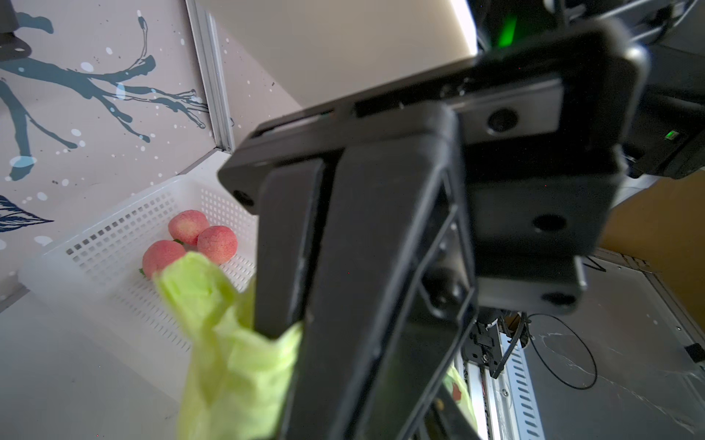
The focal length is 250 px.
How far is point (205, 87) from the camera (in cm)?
68.8
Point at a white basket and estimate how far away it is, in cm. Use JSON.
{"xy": [86, 277], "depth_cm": 38.2}
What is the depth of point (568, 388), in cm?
43.1
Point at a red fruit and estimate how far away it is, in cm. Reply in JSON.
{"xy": [165, 251], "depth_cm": 41.0}
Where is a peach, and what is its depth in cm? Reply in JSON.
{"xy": [216, 239], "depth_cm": 44.5}
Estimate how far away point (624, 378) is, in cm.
45.8
